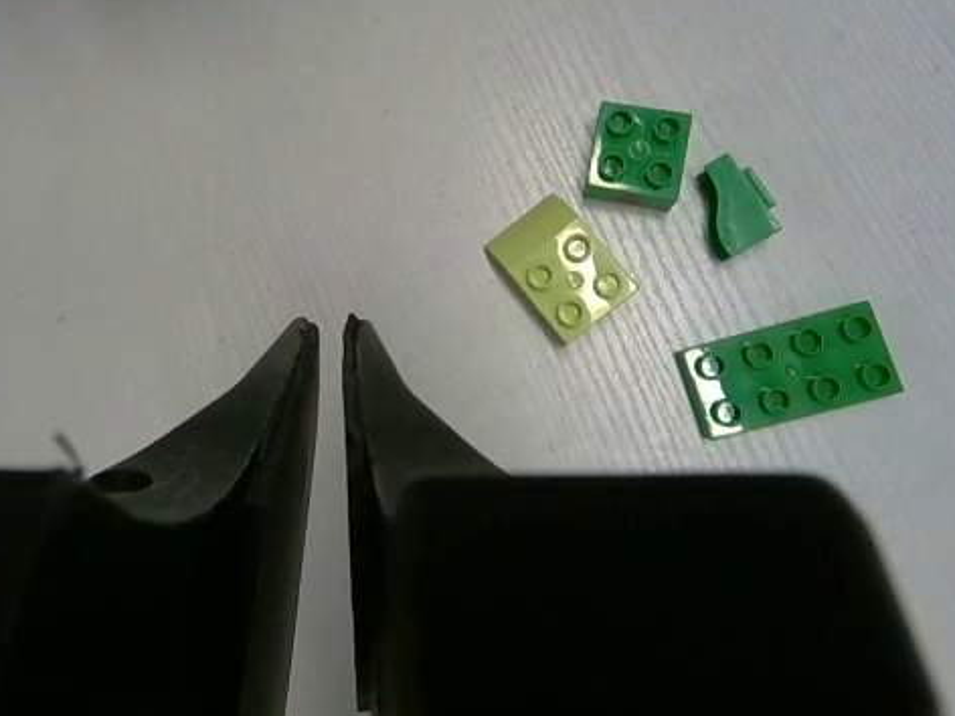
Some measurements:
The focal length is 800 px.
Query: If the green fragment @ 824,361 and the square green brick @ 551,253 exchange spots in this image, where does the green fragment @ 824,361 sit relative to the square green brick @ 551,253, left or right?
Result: left
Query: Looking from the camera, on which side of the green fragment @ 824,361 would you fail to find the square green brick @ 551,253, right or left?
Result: right
